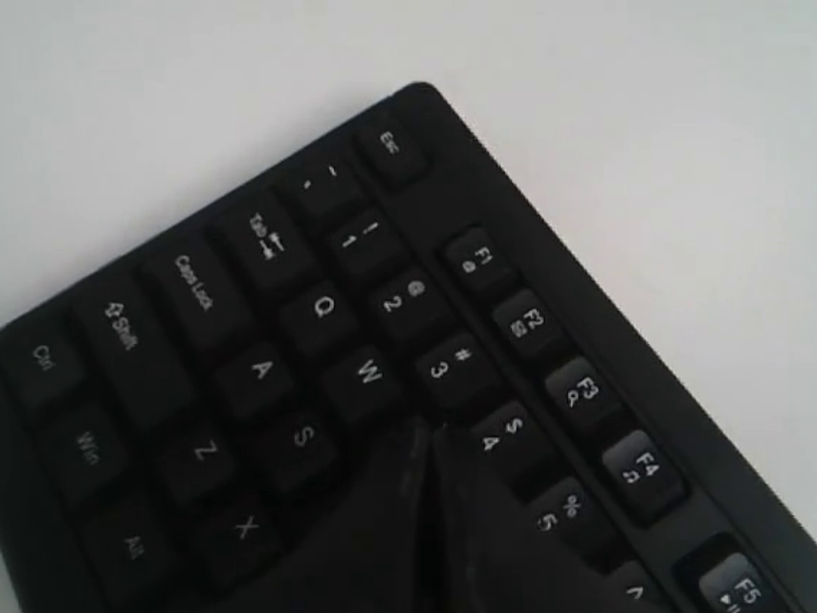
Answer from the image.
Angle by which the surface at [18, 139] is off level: 0 deg
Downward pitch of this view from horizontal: 70 deg
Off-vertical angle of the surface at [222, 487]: 87 deg
